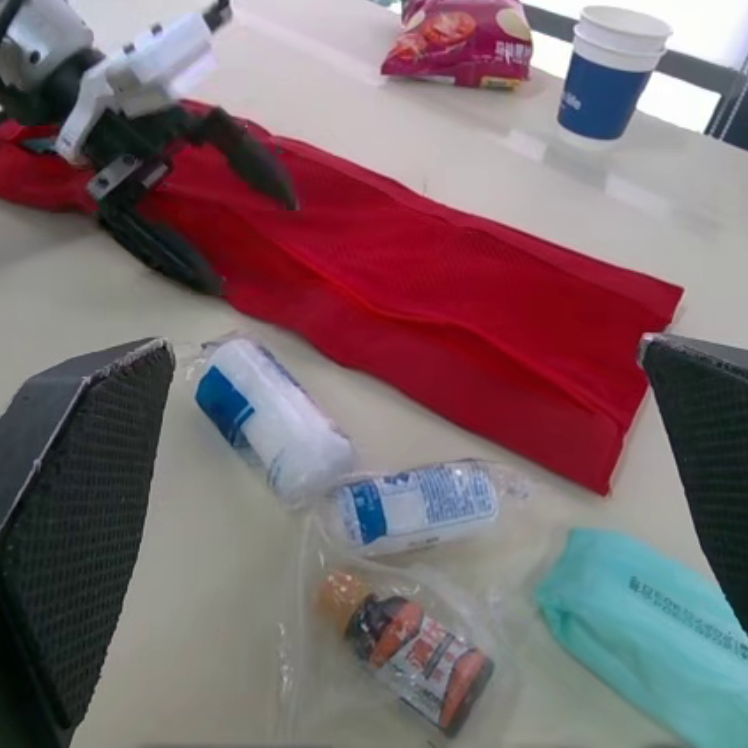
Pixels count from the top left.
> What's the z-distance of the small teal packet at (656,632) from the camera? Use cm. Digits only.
23.2
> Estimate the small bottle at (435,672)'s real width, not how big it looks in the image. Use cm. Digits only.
2.6
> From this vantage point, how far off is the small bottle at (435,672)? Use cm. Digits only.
22.0
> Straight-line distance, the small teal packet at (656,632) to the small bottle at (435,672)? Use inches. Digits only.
3.1
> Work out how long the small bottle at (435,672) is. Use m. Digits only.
0.063
